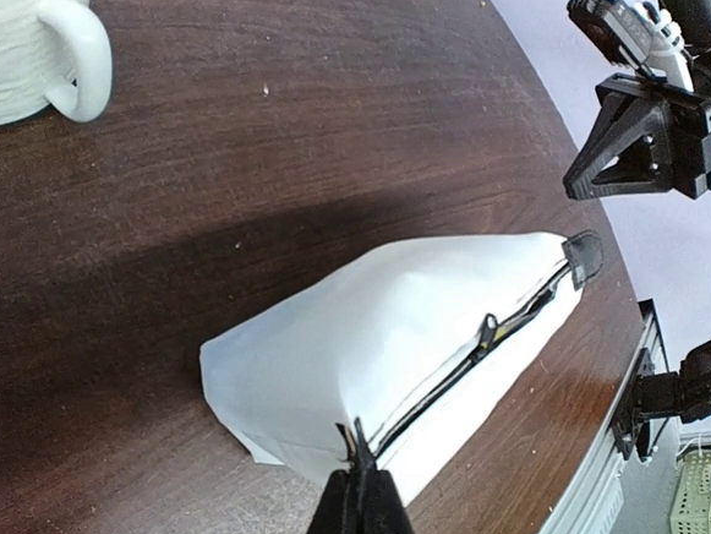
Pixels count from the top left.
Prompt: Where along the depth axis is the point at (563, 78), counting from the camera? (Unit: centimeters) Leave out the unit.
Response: 56.9

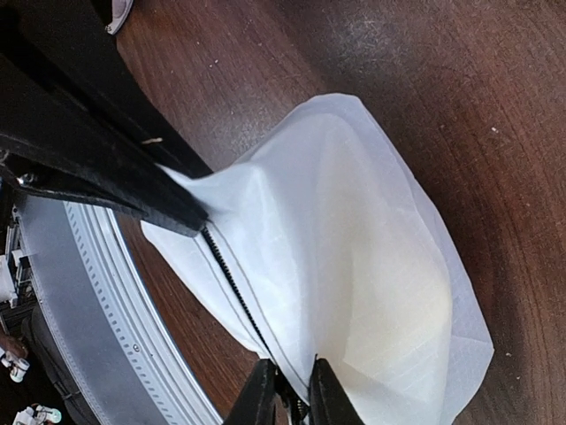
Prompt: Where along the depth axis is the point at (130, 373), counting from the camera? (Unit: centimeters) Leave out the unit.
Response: 33.6

